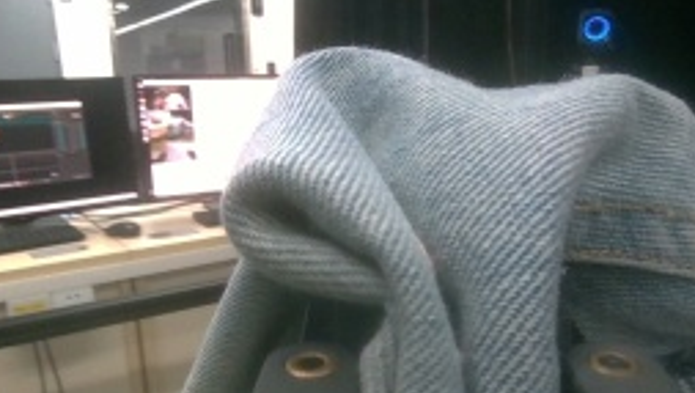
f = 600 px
Point to the cloth.
(501, 245)
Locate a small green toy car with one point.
Can't see any small green toy car.
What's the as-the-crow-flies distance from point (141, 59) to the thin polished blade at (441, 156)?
Can't see any thin polished blade.
